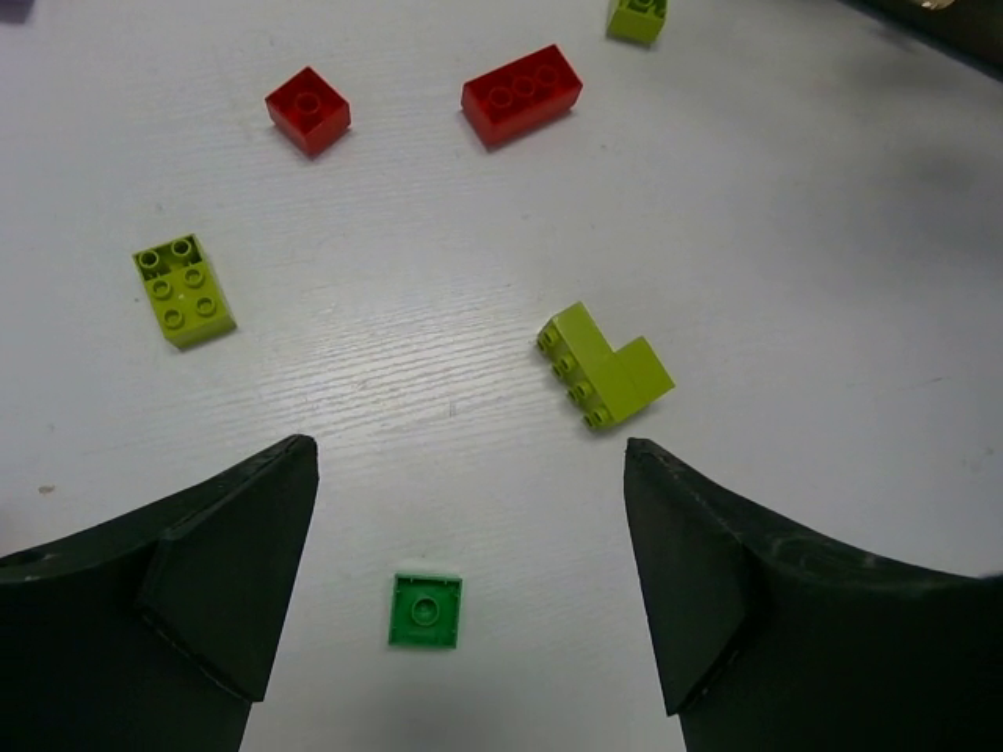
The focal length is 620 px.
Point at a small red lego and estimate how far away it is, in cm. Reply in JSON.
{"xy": [307, 110], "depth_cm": 33.7}
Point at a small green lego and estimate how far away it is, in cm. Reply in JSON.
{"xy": [176, 273], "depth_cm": 30.3}
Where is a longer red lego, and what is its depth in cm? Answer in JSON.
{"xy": [517, 97], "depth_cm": 35.0}
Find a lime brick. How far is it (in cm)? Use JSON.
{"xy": [635, 27], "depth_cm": 38.2}
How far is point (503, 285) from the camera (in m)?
0.348
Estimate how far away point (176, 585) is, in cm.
8.4
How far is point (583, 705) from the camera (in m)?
0.308
